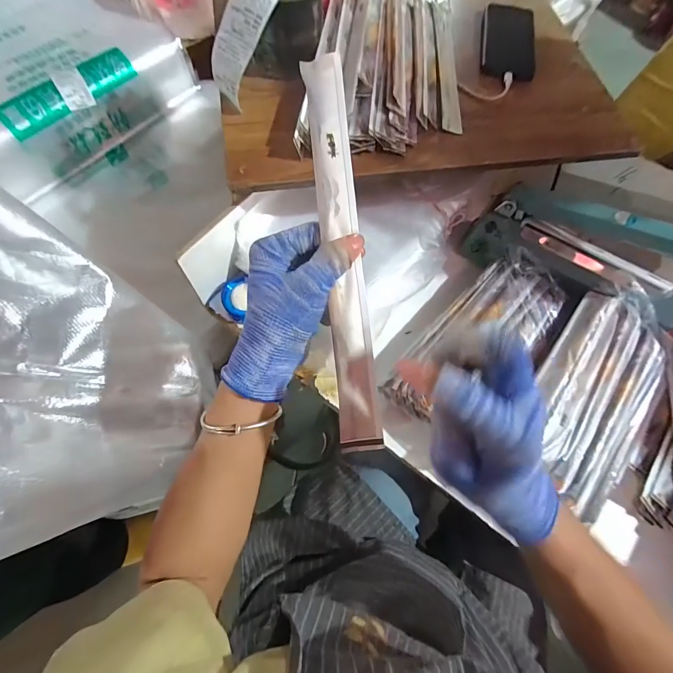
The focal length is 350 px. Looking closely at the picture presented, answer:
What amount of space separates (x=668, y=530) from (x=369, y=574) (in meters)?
0.372

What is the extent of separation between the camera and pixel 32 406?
0.321 meters

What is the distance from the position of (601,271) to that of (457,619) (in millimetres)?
478

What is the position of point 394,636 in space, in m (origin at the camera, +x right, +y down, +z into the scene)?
(0.049, 0.254, 0.296)

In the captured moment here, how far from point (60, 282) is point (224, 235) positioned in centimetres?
18.6

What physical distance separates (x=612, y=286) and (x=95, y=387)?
653 mm

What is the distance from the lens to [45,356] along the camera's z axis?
329mm

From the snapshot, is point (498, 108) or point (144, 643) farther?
point (498, 108)

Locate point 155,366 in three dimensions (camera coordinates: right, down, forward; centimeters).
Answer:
(-20.8, 3.5, 40.2)

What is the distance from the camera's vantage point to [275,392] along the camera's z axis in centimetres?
25.2

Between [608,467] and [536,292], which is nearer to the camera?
[608,467]

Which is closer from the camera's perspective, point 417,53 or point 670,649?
point 670,649

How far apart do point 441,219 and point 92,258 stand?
0.664 metres

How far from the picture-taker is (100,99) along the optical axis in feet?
2.372

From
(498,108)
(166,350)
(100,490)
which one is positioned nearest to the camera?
(100,490)

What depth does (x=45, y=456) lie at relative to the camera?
0.291 m

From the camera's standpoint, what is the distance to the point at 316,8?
1.414 feet

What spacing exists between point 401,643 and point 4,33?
4.143 ft

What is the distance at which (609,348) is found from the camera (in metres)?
0.448

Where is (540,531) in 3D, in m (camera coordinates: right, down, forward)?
(0.128, 0.122, 0.220)

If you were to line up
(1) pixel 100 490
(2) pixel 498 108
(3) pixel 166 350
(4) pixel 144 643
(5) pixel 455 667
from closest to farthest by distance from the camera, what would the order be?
(4) pixel 144 643 < (5) pixel 455 667 < (1) pixel 100 490 < (3) pixel 166 350 < (2) pixel 498 108

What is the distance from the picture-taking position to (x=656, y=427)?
47.9 cm

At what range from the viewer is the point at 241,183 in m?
0.414
